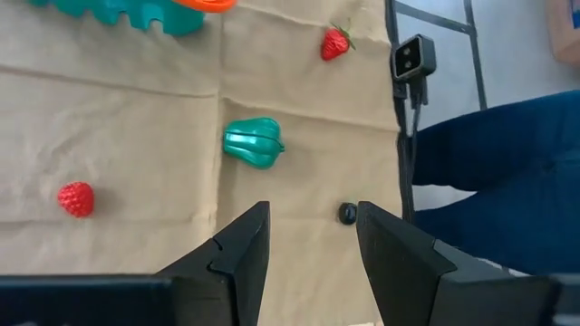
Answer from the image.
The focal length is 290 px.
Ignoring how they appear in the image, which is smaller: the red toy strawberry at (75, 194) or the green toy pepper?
The red toy strawberry
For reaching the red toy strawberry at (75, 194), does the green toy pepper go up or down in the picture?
Down
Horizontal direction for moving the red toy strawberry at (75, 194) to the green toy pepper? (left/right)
Right
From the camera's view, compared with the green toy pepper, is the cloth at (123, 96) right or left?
Left
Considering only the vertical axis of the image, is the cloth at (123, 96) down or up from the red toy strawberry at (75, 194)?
Up
